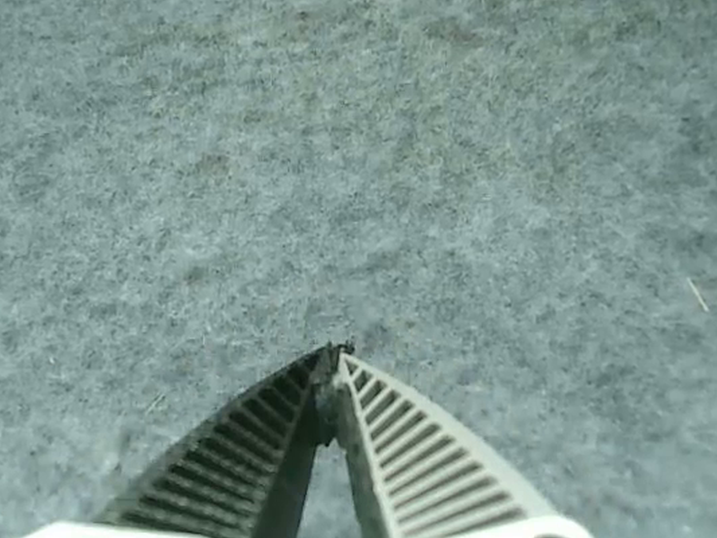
- Does the camera see the point at [6, 392] from a shorter distance than the point at [377, 457]? Return a boolean.
- False
- Does the camera see the point at [78, 241] from a shorter distance than the point at [346, 350]? Return a boolean.
- False
- Does the camera see the point at [46, 381] from a shorter distance than the point at [454, 479]? Return a boolean.
- False
- Let me know the depth of the point at [616, 174].
- 0.150 m.
- If you measured straight from the point at [616, 174] to the point at [78, 241] with a ruler, what would you get?
- 0.145 m.
